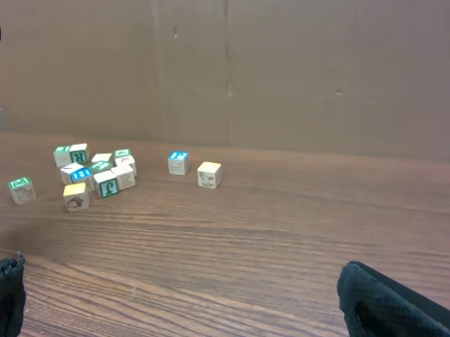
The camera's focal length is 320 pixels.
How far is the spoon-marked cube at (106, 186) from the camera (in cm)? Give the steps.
Real size ≈ 3.9 cm
Endpoints: (103, 172), (109, 195)
Size in pixels = √((109 - 103)² + (195 - 172)²) = 24 px
Distance = focal length × real size / size in pixels = 320 × 3.9 / 24 = 52.0 cm
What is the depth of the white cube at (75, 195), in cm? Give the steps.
Real size ≈ 3.8 cm
Endpoints: (74, 184), (78, 209)
Size in pixels = √((78 - 74)² + (209 - 184)²) = 25 px
Distance = focal length × real size / size in pixels = 320 × 3.8 / 25 = 48.6 cm
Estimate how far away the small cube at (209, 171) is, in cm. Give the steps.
Real size ≈ 4.0 cm
Endpoints: (209, 162), (209, 187)
Size in pixels = 187 - 162 = 25 px
Distance = focal length × real size / size in pixels = 320 × 4.0 / 25 = 51.2 cm
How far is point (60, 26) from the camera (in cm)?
68.1
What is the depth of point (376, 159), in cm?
54.9
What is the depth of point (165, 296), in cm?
31.8
